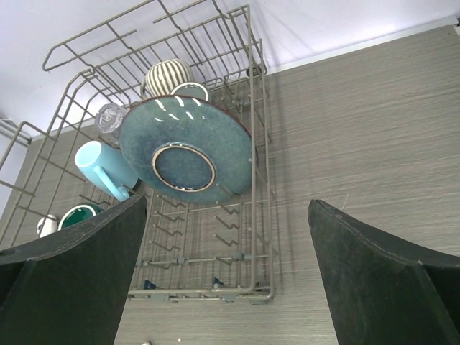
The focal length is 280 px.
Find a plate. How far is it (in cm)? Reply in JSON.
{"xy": [185, 147], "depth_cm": 37.4}
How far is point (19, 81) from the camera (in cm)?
70.1
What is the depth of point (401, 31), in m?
0.547
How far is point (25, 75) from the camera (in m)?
0.681
